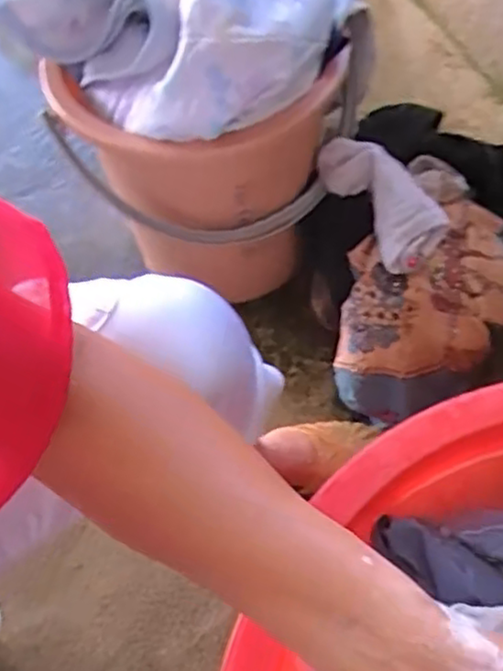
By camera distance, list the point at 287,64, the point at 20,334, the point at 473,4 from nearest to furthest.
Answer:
1. the point at 20,334
2. the point at 287,64
3. the point at 473,4

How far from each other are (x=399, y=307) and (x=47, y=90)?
0.39 m

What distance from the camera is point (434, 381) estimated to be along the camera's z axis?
736 millimetres

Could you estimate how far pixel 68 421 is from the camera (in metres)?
0.32

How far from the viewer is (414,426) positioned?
2.008 feet

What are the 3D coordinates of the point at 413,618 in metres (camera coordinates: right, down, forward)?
(0.070, 0.123, 0.295)

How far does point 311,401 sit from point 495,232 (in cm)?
27.5

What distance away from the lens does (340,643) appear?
29.5 cm

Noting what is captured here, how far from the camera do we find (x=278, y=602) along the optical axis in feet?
0.98

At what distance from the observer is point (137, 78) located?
2.062ft

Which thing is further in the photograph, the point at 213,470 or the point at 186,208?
the point at 186,208

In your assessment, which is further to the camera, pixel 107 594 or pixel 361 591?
pixel 107 594

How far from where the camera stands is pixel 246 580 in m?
0.30

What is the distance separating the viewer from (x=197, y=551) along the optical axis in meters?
0.31

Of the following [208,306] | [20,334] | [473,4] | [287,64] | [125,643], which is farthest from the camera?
[473,4]

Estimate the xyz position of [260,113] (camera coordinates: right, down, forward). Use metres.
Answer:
(0.009, -0.192, 0.626)

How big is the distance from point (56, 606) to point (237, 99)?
0.52 metres

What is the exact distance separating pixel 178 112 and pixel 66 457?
1.248 ft

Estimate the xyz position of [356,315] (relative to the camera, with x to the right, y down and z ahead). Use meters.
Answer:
(0.108, -0.020, 0.720)

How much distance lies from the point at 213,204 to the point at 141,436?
1.470 ft

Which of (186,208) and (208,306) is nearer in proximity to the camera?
(208,306)

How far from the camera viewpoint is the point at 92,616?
27.65 inches

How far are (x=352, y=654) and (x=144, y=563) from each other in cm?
47.4
